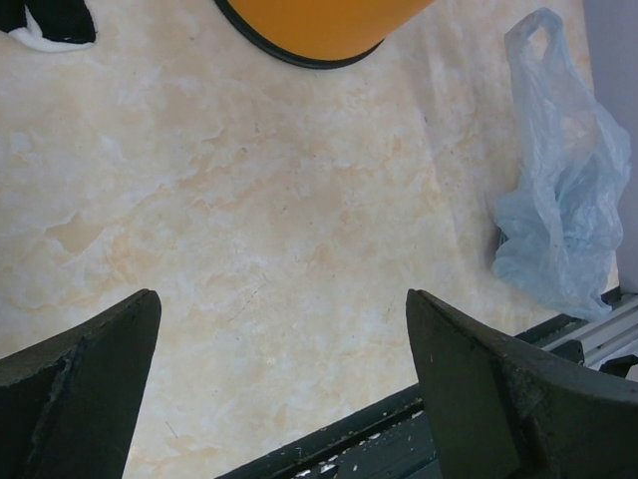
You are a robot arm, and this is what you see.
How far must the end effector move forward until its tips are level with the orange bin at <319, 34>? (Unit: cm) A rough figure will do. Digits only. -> 32
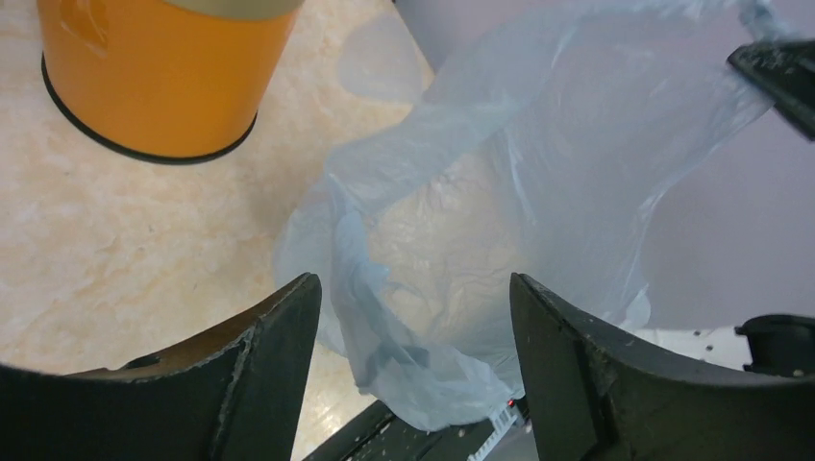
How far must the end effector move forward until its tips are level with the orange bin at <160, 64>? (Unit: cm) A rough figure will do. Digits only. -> 27
